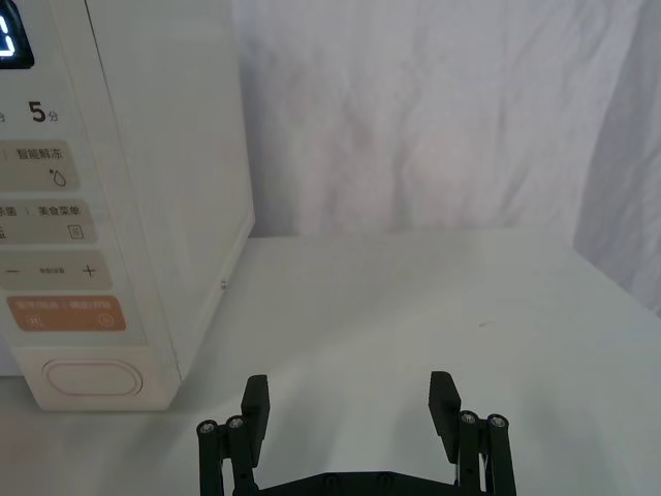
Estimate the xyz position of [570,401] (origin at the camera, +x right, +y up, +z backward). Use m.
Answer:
(0.156, -0.096, -0.263)

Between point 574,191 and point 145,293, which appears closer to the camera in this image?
point 145,293

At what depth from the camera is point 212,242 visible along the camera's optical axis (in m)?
0.34

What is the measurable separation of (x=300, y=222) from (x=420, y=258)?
0.18 meters

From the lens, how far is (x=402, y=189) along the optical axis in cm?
54.2

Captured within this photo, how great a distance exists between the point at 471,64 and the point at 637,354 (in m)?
0.35

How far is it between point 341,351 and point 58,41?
0.25m

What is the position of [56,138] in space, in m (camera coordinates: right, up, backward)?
(-0.119, 0.050, -0.174)

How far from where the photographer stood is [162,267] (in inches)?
9.44

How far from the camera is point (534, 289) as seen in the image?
1.278 ft

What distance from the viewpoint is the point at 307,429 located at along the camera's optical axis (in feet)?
0.83

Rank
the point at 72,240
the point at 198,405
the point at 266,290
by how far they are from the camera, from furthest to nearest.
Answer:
the point at 266,290 > the point at 198,405 > the point at 72,240

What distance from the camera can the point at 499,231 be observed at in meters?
0.52

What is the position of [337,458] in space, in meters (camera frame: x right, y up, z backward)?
(0.003, -0.117, -0.233)

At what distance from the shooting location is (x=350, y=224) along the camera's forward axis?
0.56 metres

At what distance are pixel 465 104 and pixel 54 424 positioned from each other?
1.676 ft

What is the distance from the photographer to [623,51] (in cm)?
47.7

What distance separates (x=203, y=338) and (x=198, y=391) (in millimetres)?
62

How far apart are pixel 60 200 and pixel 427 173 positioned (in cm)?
43.5

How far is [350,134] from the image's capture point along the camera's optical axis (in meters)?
0.51

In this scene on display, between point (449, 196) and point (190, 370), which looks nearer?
point (190, 370)

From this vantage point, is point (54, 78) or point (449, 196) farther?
point (449, 196)

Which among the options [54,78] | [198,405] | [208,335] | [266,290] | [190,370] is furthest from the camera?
[266,290]
